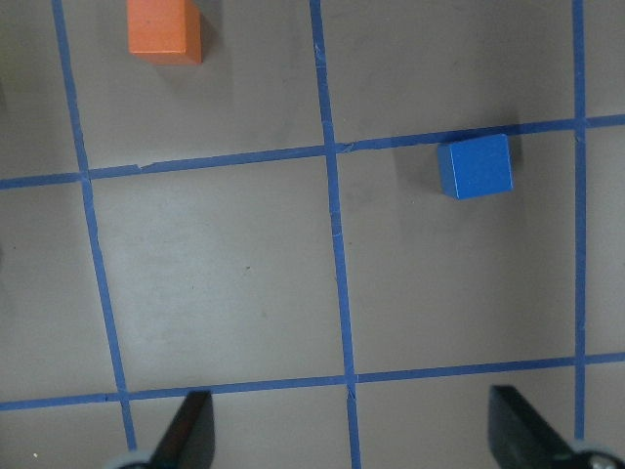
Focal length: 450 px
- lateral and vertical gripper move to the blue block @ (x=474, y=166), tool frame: 124 mm right / 95 mm up
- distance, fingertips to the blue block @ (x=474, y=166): 283 mm
